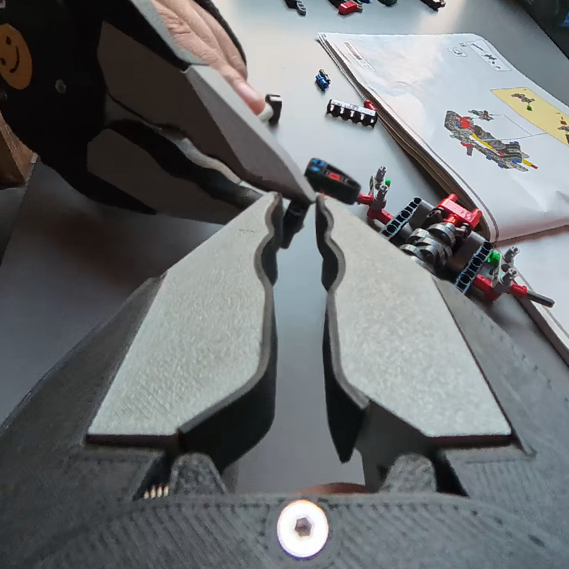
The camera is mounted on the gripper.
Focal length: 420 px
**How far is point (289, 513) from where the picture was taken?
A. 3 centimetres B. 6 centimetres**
B. 6 centimetres

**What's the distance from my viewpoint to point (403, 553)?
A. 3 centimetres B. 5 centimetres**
B. 5 centimetres

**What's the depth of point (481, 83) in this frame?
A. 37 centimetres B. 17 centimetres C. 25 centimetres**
A. 37 centimetres

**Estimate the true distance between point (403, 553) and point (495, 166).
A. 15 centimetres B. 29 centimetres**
B. 29 centimetres

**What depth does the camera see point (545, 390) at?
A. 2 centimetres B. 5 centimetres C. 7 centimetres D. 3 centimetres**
C. 7 centimetres

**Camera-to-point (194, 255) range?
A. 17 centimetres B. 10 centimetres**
B. 10 centimetres

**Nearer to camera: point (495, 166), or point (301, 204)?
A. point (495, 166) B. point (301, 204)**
B. point (301, 204)

